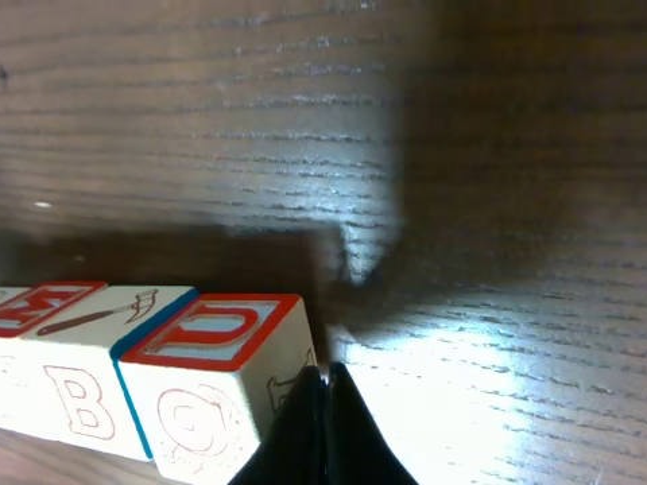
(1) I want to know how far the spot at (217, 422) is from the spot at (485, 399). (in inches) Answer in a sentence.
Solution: My estimate is 2.4 inches.
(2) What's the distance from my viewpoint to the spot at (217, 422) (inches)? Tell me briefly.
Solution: Looks like 3.1 inches.
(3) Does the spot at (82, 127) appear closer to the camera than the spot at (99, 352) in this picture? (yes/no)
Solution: No
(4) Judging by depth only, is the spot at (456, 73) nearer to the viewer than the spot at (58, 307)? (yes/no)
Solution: Yes
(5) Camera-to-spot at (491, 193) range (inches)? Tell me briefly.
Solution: 3.2 inches, roughly.
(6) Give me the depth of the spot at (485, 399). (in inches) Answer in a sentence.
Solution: It's 3.9 inches away.
